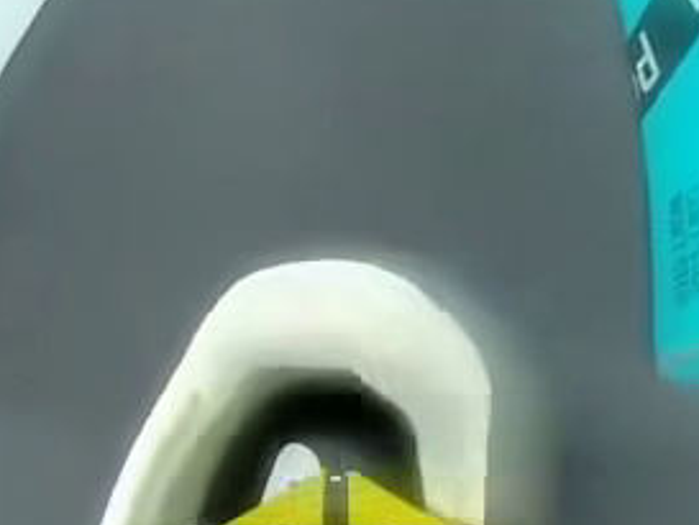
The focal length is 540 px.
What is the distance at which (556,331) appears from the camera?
7.70 inches

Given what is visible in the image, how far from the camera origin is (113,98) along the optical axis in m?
0.214

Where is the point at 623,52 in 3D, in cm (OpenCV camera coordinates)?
(15.1, -11.7, 25.6)

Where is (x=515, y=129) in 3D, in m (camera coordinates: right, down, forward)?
(0.074, -0.059, 0.227)

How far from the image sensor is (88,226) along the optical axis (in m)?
0.193

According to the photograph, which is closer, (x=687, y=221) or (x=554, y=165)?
(x=687, y=221)

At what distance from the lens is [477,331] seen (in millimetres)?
193

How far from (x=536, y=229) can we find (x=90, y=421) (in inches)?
7.26

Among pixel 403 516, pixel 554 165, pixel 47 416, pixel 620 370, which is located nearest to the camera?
pixel 403 516

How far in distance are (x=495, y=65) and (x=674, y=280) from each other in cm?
12.8

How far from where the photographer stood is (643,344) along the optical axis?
197 millimetres

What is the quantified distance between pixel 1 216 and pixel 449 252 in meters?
0.183

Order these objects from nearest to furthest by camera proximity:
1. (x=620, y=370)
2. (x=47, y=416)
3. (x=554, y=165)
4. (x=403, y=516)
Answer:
(x=403, y=516) → (x=47, y=416) → (x=620, y=370) → (x=554, y=165)

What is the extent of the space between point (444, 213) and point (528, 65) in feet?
0.325

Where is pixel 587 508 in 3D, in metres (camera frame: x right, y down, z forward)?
(0.089, 0.091, 0.172)

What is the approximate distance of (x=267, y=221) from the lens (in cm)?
20.0

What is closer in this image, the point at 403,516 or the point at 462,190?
the point at 403,516

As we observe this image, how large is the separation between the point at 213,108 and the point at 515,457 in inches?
7.13

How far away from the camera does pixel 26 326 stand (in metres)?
0.177

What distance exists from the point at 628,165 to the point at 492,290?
10.0 centimetres

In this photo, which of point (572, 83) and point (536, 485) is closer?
point (536, 485)

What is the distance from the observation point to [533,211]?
0.213m

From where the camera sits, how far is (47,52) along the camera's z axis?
0.221 metres
